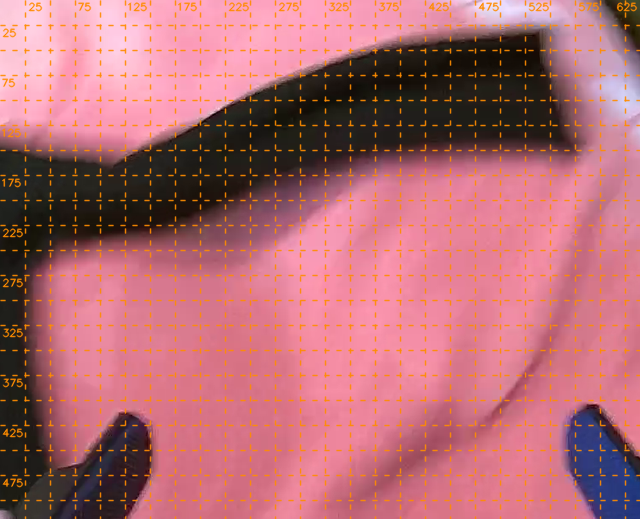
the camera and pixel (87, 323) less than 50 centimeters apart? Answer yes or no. yes
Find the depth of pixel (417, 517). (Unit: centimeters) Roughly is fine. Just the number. 19
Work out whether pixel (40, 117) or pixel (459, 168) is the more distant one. pixel (40, 117)
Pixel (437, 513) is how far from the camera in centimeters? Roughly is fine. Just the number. 20
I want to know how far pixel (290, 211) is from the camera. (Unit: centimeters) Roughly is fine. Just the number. 28
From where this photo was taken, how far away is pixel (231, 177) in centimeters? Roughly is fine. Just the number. 28
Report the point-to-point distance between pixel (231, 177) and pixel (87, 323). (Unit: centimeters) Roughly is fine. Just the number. 12
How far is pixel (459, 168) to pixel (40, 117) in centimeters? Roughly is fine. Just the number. 41
